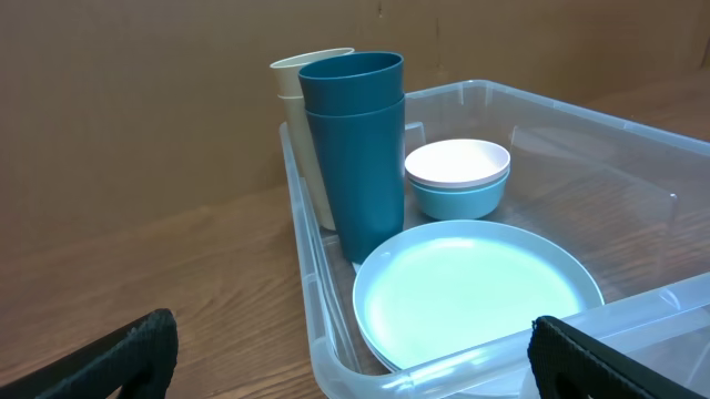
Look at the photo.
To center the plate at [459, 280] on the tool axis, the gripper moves 93 millimetres right and 135 millimetres down.
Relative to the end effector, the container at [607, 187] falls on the right.
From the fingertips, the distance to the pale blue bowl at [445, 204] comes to 313 millimetres.
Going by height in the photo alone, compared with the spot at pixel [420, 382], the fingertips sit higher.
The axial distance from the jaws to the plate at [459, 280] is 188 millimetres.
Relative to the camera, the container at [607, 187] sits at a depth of 317 millimetres.
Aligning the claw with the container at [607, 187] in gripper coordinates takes 223 millimetres right and 57 millimetres down.
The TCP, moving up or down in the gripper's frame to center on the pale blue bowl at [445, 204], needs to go 104 millimetres down.
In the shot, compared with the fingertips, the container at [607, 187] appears higher.
